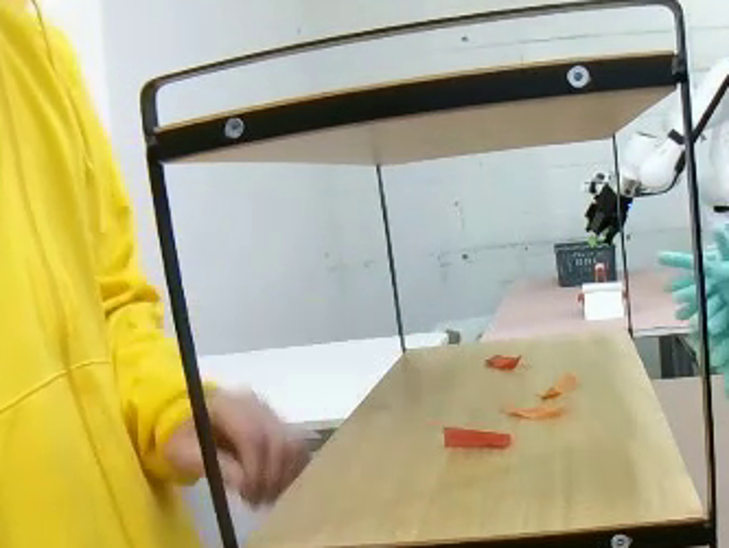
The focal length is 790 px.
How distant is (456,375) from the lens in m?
0.57

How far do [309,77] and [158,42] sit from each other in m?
1.46

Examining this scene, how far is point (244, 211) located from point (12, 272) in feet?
7.56

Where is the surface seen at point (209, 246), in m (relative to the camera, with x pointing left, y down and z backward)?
(0.492, -0.093, -2.480)

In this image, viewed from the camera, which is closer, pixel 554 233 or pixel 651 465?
pixel 651 465

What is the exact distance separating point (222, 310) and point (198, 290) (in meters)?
0.16

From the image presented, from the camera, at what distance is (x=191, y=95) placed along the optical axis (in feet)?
7.87

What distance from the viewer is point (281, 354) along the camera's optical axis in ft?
5.51

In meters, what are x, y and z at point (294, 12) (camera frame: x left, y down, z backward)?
(0.350, -1.213, -3.558)

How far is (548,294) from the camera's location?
2346 millimetres

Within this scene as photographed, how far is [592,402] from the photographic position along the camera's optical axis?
0.45 m

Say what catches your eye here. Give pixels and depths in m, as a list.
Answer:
- shelf (517, 503): 0.326 m

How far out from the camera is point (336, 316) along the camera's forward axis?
369.2cm

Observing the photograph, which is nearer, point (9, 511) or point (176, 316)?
point (176, 316)

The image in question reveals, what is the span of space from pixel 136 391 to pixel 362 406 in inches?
7.64

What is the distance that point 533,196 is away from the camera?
3536 mm

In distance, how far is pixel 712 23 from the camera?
3.31m

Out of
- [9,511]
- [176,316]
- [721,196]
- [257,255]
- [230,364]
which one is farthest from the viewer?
[257,255]
